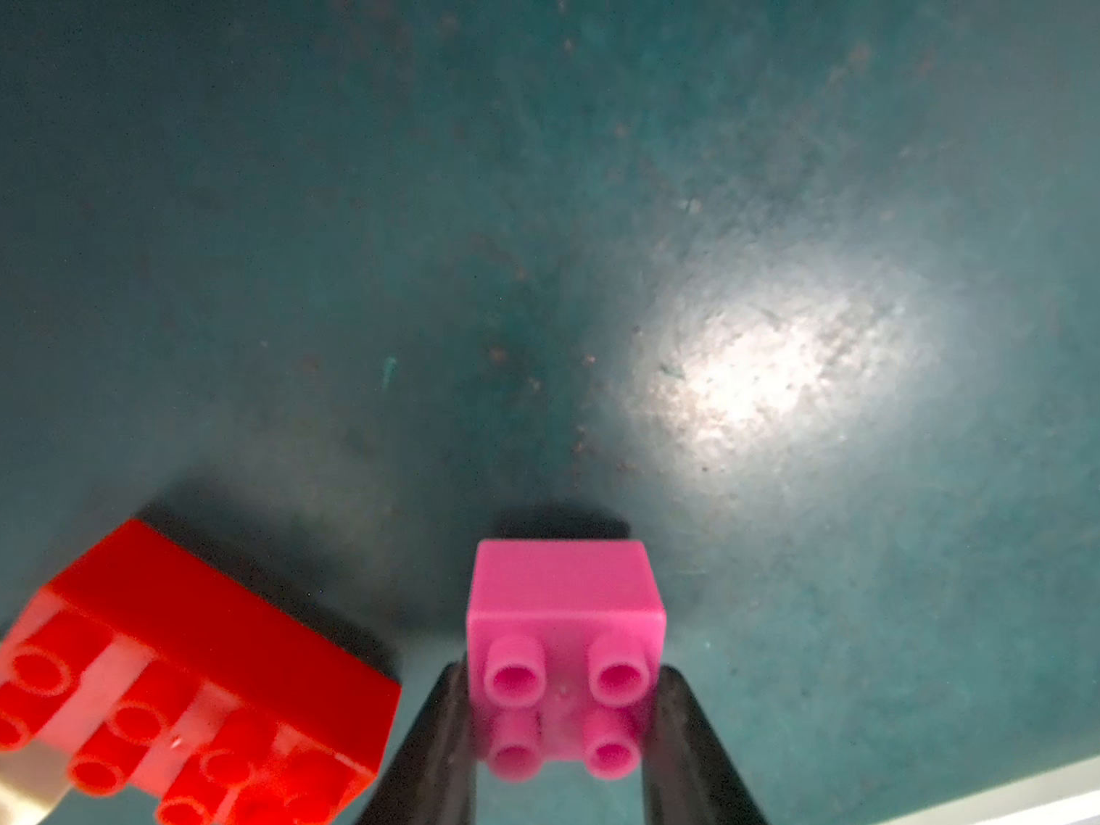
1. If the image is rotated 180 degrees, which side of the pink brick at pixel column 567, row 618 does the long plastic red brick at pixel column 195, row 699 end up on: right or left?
right
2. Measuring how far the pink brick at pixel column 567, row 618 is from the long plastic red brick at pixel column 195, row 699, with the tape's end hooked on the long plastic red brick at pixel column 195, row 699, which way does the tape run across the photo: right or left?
right
